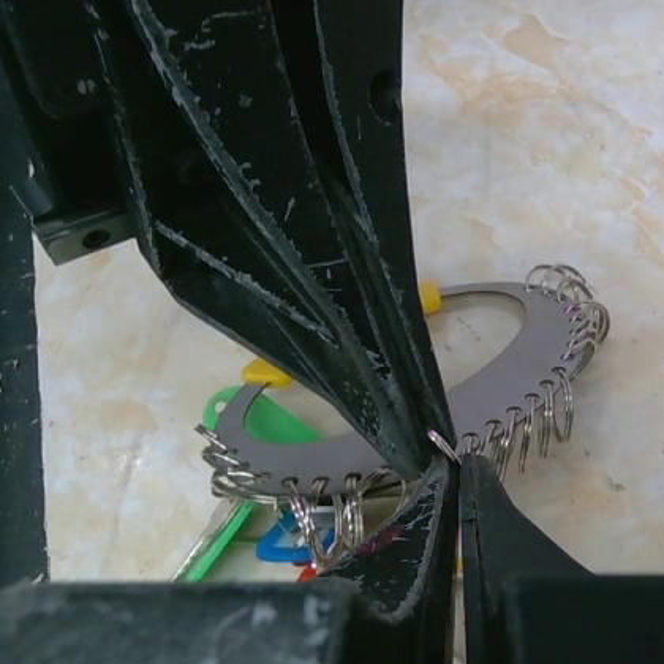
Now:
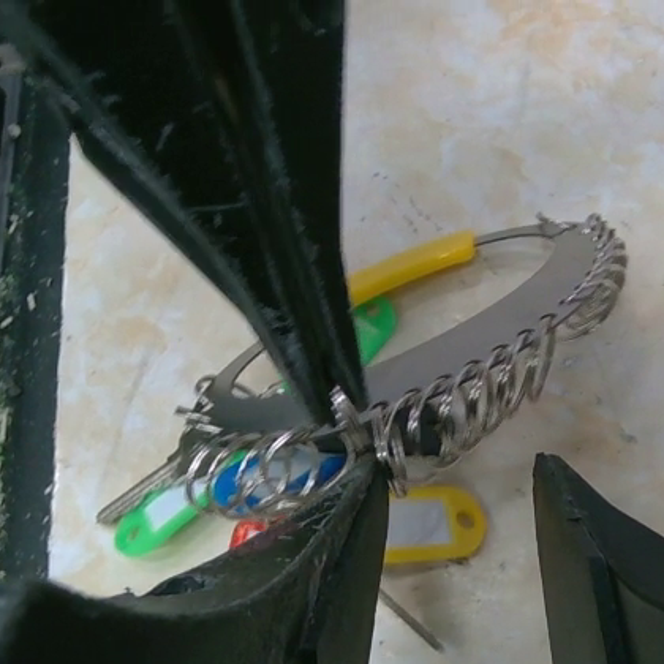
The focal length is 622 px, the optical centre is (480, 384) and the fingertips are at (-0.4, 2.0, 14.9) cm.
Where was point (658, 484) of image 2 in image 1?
[647, 527]
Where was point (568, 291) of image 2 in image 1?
[563, 348]
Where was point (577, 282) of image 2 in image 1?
[566, 340]
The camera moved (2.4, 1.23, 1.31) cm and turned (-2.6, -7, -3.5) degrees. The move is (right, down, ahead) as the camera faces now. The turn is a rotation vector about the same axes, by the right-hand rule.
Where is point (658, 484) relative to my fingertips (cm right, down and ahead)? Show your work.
Same point in image 1: (647, 527)
Lens distortion: small
Corrected for the turn = (647, 527) rotated by (2.6, 7, 3.5) degrees = (721, 515)
Parallax in x = 721 - 658 = 63 px
Pixels from centre = 721 - 480 = 241 px
Depth = (focal length * move right - pixels from centre * move ahead) / parallax = (622 * 2.4 - 241 * 1.31) / 63 = (1492.8 - 315.71) / 63 = 1177.09 / 63 = 18.7 cm
Right of the camera = (x - centre x) * depth / focal length = (658 - 480) * 18.7 / 622 = 5.4 cm
Down from the camera = (y - centre y) * depth / focal length = (484 - 384) * 18.7 / 622 = 3.0 cm
Offset = (right, down, depth) - fingertips = (5.4, 3.0, 18.7) - (-0.4, 2.0, 14.9) = (5.8, 1.0, 3.8) cm
Between the fingers? no
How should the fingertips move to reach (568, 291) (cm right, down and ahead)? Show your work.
Same point in image 1: (563, 348)
Lens distortion: small
Corrected for the turn = (563, 348) rotated by (2.6, 7, 3.5) degrees = (645, 326)
Parallax in x = 645 - 568 = 77 px
Pixels from centre = 645 - 480 = 165 px
Depth = (focal length * move right - pixels from centre * move ahead) / parallax = (622 * 2.4 - 165 * 1.31) / 77 = (1492.8 - 216.15) / 77 = 1276.65 / 77 = 16.6 cm
Right of the camera = (x - centre x) * depth / focal length = (568 - 480) * 16.6 / 622 = 2.3 cm
Down from the camera = (y - centre y) * depth / focal length = (291 - 384) * 16.6 / 622 = -2.5 cm
Offset = (right, down, depth) - fingertips = (2.3, -2.5, 16.6) - (-0.4, 2.0, 14.9) = (2.7, -4.5, 1.7) cm
Between the fingers? no
